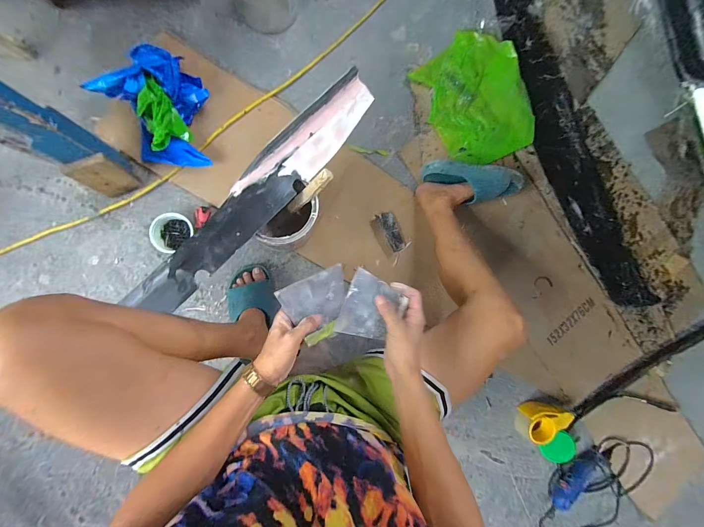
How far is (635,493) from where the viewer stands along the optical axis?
3.053ft

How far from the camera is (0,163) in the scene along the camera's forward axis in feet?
2.360

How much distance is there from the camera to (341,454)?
39.0cm

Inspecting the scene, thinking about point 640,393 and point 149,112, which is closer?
point 149,112

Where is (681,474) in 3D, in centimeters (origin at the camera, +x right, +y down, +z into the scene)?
(106.4, 68.2, 97.6)

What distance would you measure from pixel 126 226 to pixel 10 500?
678 millimetres

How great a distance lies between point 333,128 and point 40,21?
2.621 feet

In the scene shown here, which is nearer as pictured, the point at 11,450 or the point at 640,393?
the point at 11,450

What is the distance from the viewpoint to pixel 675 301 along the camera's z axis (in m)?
0.976

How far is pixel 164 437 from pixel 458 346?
1.564ft

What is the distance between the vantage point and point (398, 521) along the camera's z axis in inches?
11.47

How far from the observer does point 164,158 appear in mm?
713

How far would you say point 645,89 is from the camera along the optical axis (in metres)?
0.959

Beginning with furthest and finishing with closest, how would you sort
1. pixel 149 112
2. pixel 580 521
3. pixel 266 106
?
1. pixel 580 521
2. pixel 266 106
3. pixel 149 112

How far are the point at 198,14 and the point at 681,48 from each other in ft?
3.456

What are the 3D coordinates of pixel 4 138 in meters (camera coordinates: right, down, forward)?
(-0.689, -0.248, 0.600)

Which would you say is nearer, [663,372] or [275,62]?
[275,62]

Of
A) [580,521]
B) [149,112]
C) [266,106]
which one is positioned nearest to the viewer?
[149,112]

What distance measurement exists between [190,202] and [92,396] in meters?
0.525

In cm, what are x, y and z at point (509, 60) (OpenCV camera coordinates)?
(45.0, -58.0, 86.2)

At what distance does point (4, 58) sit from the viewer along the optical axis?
70.8cm

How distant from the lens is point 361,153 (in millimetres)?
852

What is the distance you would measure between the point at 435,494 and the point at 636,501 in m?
1.038
